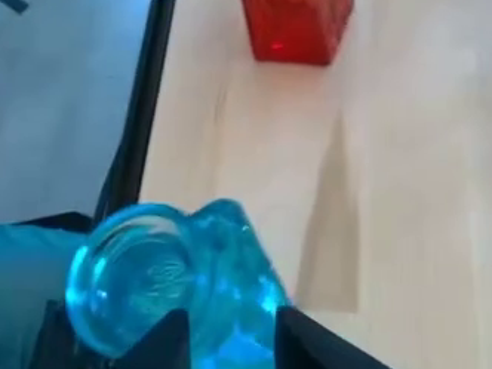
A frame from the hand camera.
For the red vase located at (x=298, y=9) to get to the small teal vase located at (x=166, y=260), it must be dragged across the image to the left.
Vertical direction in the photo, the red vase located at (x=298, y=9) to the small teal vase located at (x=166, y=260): down.
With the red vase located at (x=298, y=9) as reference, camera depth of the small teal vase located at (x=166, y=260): closer.
